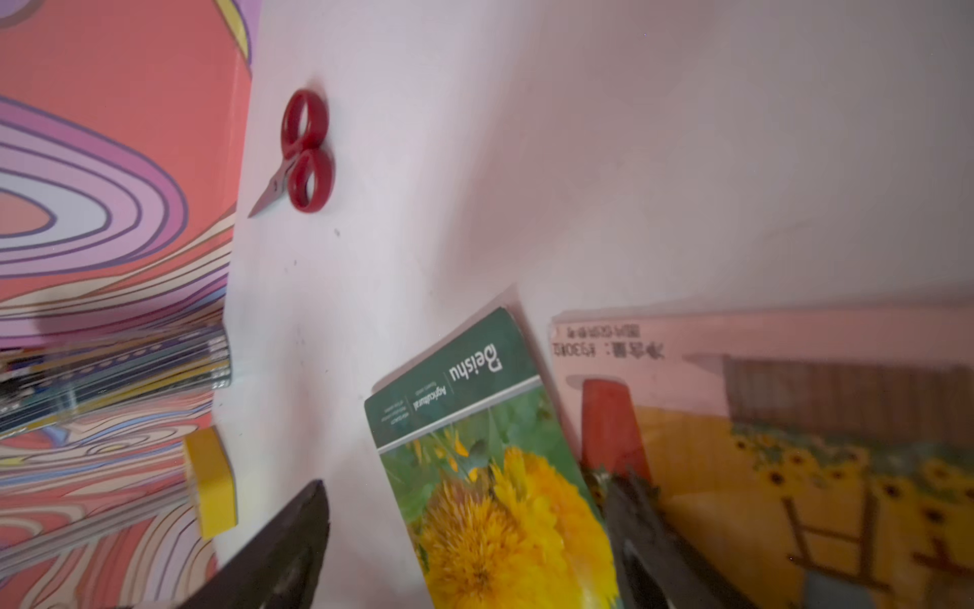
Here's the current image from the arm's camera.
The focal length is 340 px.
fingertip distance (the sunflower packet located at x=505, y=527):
2 inches
